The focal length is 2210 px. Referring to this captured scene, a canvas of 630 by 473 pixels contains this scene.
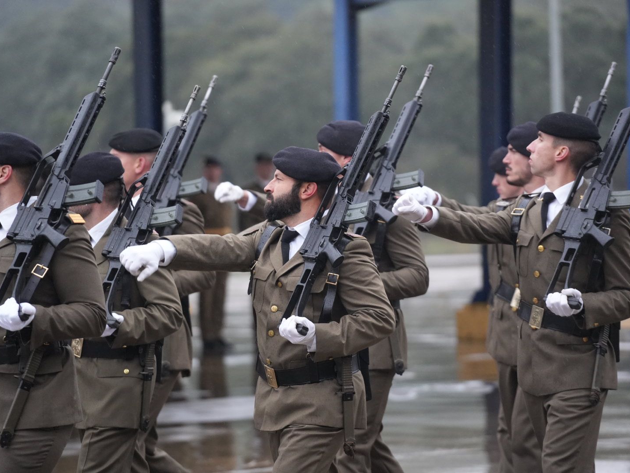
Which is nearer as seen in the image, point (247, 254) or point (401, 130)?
point (247, 254)

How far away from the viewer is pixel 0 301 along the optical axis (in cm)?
854

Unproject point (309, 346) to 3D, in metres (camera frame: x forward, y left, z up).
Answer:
(8.75, 0.02, -0.43)

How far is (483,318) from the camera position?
24224 mm

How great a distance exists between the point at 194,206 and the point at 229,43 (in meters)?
58.8

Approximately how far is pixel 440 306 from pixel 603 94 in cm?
2200

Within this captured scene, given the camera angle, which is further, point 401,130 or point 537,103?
point 537,103

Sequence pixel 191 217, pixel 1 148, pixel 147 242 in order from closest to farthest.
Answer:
pixel 1 148 < pixel 147 242 < pixel 191 217

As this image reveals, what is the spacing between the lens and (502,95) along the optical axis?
2344 centimetres

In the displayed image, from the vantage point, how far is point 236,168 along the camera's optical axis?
229 feet

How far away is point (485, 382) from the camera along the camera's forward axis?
19442mm

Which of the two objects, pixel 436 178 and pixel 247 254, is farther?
pixel 436 178

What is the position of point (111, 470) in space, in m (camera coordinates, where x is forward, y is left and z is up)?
(10.13, 0.93, -1.07)

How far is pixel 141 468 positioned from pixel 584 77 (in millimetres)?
49673

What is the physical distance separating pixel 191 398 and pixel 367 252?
31.5 feet

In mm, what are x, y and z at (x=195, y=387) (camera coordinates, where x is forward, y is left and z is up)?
(19778, 1071, -1353)

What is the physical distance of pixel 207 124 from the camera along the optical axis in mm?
69553

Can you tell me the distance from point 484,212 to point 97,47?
1992 inches

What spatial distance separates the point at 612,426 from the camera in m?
15.5

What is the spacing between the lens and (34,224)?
8.80m

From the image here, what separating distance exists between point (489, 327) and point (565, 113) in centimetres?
300

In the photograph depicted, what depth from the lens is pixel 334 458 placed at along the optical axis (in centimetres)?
925

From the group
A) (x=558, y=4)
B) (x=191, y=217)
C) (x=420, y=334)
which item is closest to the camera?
(x=191, y=217)
